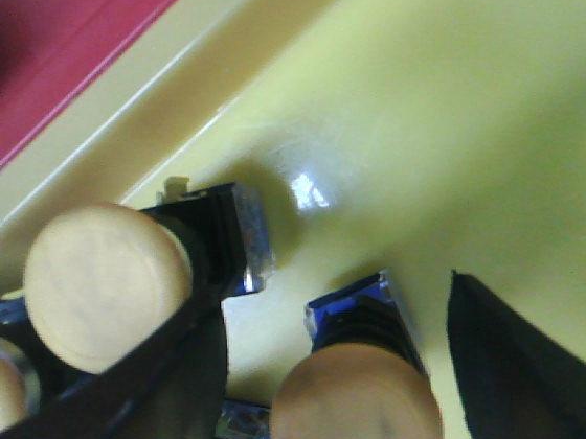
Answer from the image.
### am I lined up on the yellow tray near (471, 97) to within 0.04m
Nope.

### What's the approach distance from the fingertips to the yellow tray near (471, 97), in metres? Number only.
0.076

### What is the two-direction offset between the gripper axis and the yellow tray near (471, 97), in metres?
right by 0.044 / up by 0.035

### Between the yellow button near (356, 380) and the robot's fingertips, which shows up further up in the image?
The robot's fingertips.

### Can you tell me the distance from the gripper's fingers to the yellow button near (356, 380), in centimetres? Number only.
1.4

